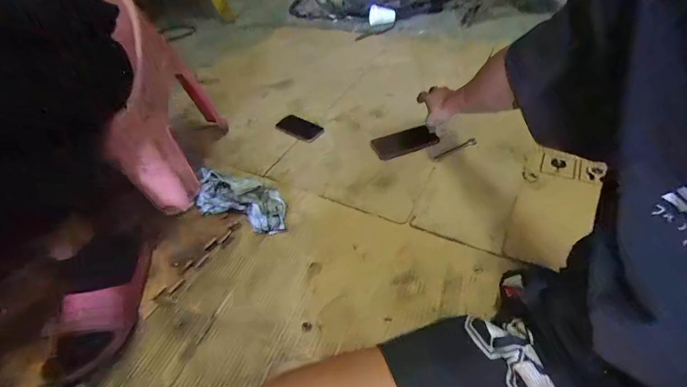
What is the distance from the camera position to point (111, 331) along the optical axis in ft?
1.753

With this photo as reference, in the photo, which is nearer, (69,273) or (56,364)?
(56,364)

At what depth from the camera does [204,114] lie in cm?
93.9

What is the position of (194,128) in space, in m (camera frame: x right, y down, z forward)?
(-0.428, -0.186, 0.958)

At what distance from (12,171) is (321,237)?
0.524 meters

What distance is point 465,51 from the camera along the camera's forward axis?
3.818 ft

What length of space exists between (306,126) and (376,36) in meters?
0.690

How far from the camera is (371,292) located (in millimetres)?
581

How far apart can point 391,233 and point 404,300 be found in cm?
14.4

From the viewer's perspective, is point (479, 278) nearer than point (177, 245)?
Yes

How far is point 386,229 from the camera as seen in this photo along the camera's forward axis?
26.45 inches

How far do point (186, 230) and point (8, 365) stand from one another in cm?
34.3

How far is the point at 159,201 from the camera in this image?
70.4 cm

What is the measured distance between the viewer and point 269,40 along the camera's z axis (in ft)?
4.580

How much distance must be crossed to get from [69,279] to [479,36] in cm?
135.2

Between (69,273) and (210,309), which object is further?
(69,273)

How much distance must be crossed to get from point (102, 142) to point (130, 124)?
0.056 metres

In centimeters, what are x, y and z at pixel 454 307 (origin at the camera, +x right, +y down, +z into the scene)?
(18.0, 18.4, 54.2)

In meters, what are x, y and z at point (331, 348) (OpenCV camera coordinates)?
(-0.019, 0.239, 0.517)

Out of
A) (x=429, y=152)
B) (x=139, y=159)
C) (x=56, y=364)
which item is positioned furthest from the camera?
(x=429, y=152)

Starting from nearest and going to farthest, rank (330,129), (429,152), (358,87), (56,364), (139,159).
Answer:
(56,364), (139,159), (429,152), (330,129), (358,87)

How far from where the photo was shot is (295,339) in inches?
20.97

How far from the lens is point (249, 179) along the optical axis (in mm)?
795
